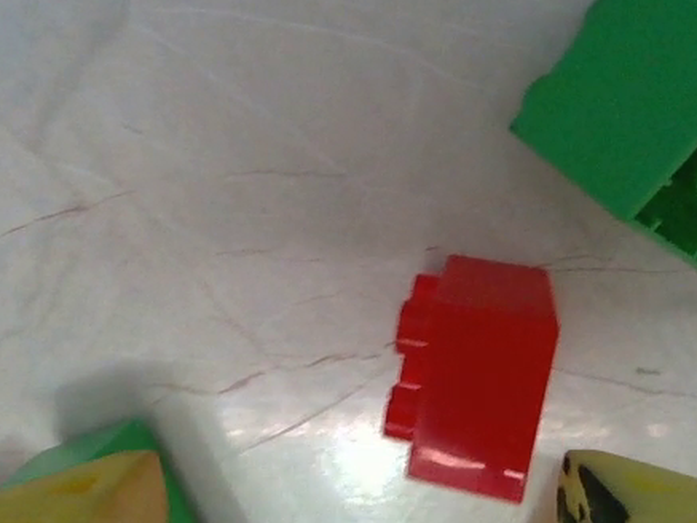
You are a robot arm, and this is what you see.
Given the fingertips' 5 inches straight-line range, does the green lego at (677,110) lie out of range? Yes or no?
No.
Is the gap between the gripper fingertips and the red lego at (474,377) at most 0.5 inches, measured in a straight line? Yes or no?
No.
